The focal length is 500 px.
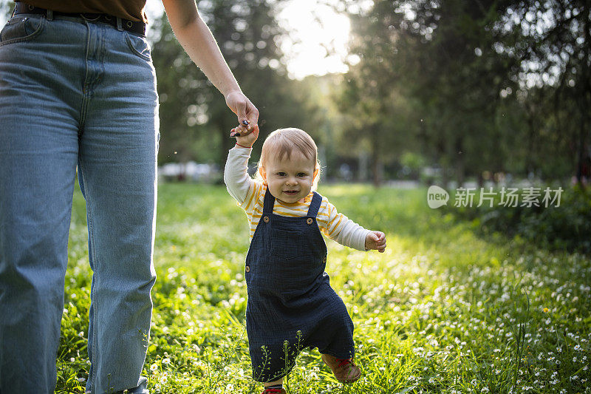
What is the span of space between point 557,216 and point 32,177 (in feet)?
24.4

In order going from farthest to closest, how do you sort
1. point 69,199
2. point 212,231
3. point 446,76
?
point 212,231, point 446,76, point 69,199

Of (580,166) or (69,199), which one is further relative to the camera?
(580,166)

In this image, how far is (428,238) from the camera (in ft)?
24.4

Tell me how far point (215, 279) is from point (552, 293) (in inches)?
113

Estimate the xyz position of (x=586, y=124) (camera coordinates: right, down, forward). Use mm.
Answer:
(4013, -997, 6824)

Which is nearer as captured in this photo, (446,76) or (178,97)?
(446,76)

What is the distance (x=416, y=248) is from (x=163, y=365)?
4304 millimetres

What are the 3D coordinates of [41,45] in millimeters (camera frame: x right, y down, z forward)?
(-917, -546, 1786)

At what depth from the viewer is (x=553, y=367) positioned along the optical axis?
2.78 metres

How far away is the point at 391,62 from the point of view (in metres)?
6.17

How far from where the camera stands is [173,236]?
7.83 m

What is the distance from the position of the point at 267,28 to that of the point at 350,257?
47.9 ft

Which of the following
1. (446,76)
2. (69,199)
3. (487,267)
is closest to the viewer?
(69,199)

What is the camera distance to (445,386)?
262cm

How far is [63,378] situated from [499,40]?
16.3 feet

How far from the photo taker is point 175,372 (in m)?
2.71

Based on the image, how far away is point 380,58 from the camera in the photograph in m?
6.05

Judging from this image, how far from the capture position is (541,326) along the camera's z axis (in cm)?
339

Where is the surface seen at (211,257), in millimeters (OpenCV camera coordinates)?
(-1006, 727, 5945)

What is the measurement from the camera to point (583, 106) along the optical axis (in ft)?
21.0

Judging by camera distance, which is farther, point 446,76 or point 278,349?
point 446,76

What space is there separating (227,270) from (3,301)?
338cm
